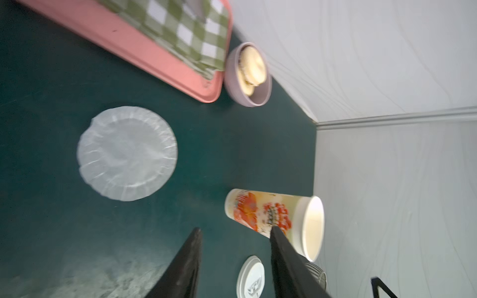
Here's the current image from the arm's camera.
**I'm trying to figure out where the tall cream paper cup is compared to the tips of the gripper fingers. Can you give me x, y, z in cm? The axes follow the camera: x right, y down, z forward.**
(4.1, 5.2, 18.4)

